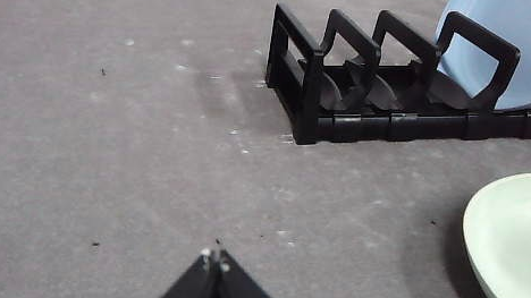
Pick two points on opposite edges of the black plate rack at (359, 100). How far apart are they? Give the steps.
Real span ~ 20.6 cm
Opposite edges: (267, 74), (512, 74)
Span in pixels = 512 - 267 = 245 px
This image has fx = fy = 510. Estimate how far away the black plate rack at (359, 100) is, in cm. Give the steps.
Distance from the camera = focal length * real span / span in pixels = 510 * 20.6 / 245 = 42.9 cm
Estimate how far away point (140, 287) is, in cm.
27.9
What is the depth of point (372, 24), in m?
0.69
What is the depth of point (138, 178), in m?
0.36
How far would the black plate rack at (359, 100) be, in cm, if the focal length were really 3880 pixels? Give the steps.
Distance from the camera = focal length * real span / span in pixels = 3880 * 20.6 / 245 = 326.2 cm
